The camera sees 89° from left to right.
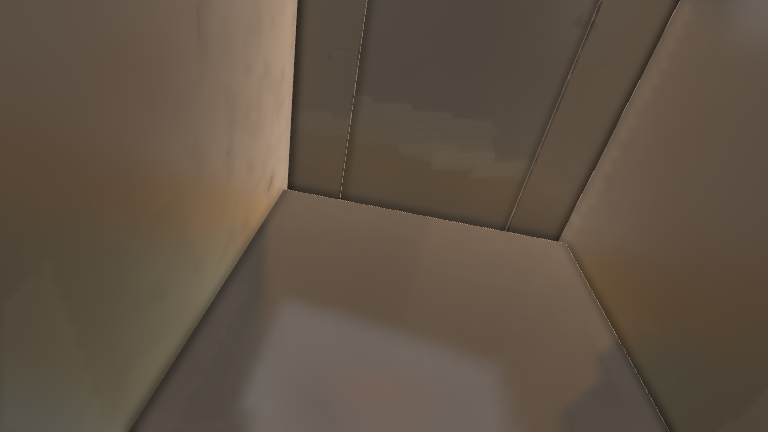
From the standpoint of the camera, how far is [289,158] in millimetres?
298

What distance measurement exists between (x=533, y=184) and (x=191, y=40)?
24.2cm

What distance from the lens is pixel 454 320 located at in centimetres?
21.1

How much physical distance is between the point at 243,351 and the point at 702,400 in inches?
7.67

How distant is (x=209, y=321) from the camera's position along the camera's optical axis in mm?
183

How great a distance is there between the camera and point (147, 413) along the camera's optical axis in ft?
0.471

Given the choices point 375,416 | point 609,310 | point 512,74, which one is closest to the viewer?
point 375,416

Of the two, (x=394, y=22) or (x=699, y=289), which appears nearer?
(x=699, y=289)

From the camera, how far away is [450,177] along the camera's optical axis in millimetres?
300

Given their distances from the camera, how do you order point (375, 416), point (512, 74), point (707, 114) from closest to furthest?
point (375, 416) < point (707, 114) < point (512, 74)

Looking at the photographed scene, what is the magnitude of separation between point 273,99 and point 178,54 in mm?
107

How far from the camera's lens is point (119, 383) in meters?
0.127

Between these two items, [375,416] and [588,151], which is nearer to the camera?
[375,416]

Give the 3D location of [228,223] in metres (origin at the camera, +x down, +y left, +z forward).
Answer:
(0.004, 0.077, 0.196)

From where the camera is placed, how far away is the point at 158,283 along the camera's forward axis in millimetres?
140

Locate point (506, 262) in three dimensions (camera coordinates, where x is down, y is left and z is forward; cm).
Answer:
(3.1, -8.3, 26.6)

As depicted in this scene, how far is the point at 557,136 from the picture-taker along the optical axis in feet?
0.899

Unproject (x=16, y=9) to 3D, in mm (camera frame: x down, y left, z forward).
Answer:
(-37, 66, 71)

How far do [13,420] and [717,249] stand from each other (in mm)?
243

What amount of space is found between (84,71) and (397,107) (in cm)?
20.6

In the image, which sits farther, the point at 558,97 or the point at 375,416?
the point at 558,97

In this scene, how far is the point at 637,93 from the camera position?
24.8cm
